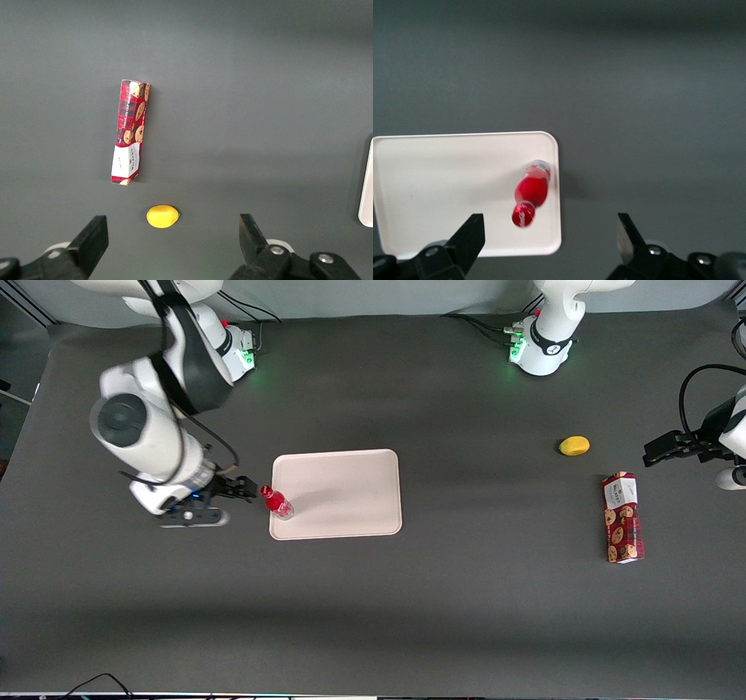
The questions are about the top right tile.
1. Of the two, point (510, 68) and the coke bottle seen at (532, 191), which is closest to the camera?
The coke bottle seen at (532, 191) is closest.
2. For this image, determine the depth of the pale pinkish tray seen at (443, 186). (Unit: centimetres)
It's roughly 45.9cm from the lens.
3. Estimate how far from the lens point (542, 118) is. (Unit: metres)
Its depth is about 0.442m.
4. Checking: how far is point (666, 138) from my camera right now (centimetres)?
The camera is 45.5cm from point (666, 138).
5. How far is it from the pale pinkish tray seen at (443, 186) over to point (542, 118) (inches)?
Just about 9.8in.
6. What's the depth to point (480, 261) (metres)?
I'd say 0.488m.
